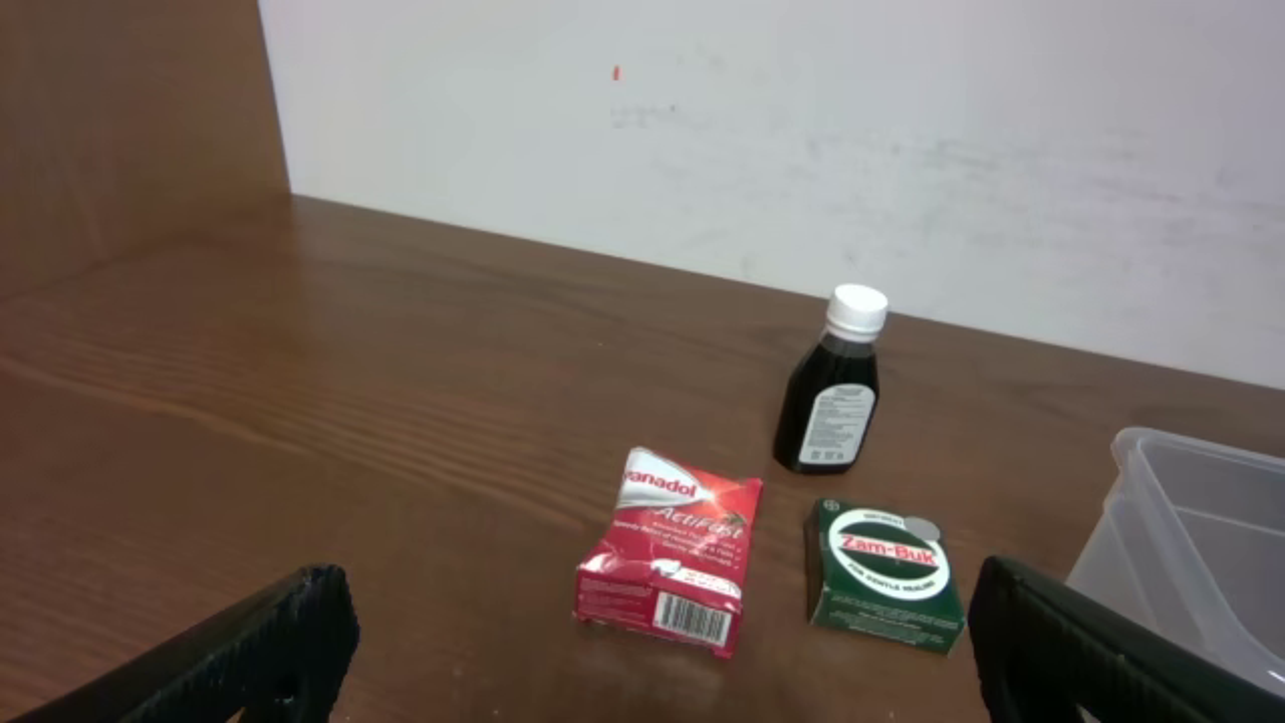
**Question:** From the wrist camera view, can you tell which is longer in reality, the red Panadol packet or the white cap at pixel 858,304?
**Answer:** the red Panadol packet

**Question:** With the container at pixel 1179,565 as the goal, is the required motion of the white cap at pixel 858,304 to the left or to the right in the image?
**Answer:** right

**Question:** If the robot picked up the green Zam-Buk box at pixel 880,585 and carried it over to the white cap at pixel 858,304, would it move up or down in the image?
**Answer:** up

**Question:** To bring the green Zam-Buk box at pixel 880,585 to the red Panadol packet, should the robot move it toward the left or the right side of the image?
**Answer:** left

